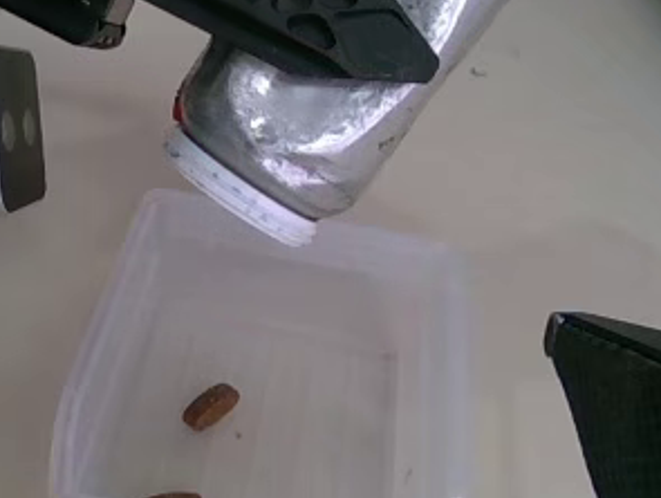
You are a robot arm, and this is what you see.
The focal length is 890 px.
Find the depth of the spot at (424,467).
about 272 mm
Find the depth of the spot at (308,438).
about 275 mm
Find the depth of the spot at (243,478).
about 258 mm
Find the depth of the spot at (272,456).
about 266 mm
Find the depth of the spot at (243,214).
about 210 mm
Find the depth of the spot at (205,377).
about 283 mm
